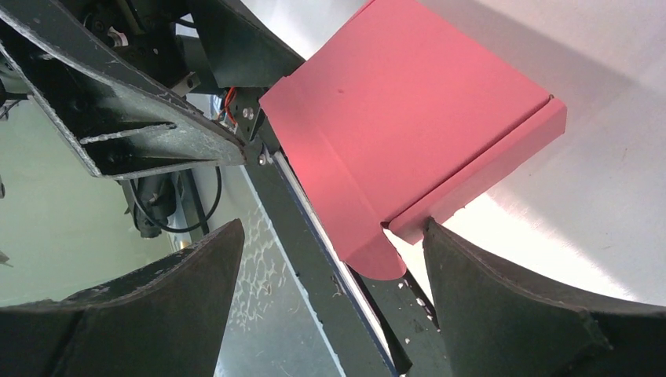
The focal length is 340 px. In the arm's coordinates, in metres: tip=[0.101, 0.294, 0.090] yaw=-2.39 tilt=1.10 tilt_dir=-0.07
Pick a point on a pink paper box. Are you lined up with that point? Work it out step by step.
Pink paper box: pixel (408, 118)
Spot straight below the gripper: (332, 227)
Offset right in the picture ≈ 0.014 m
Offset up in the picture ≈ 0.047 m
Picture right, in the arm's axes = (cos(yaw), sin(yaw)) = (cos(-2.39), sin(-2.39)) = (-0.731, -0.683)
Picture up, in the arm's axes = (-sin(yaw), cos(yaw)) = (0.683, -0.731)
Move = offset right · picture right + offset up · picture up = 0.014 · (-0.731, -0.683) + 0.047 · (0.683, -0.731) = (0.022, -0.044) m
New position = tip + move = (0.101, 0.294) + (0.022, -0.044) = (0.123, 0.250) m
Distance to move = √(0.022² + (-0.044)²) = 0.049 m
Lined up (within 0.02 m)? 0.049 ≥ 0.02, so no
